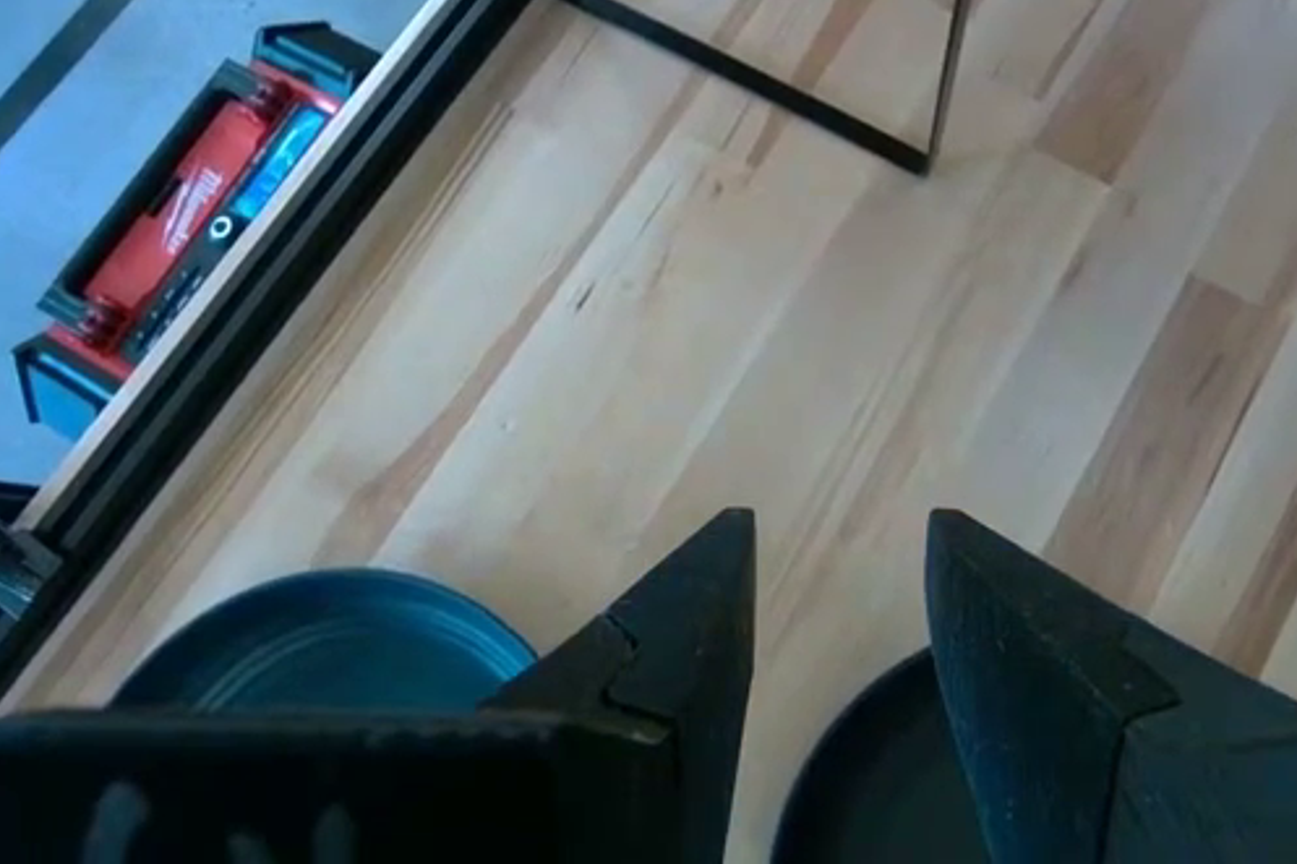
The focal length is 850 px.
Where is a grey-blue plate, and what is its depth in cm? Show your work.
Pixel: (335, 640)
Opposite edges: (165, 640), (523, 640)
Size in the image = 523 - 165 = 358 px
True size ≈ 13.1 cm
Distance = focal length × true size / size in the image = 850 × 13.1 / 358 = 31.1 cm
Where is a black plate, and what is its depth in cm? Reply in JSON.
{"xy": [880, 807], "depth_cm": 29.6}
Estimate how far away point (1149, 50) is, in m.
0.375
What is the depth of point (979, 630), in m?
0.084
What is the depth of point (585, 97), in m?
0.386
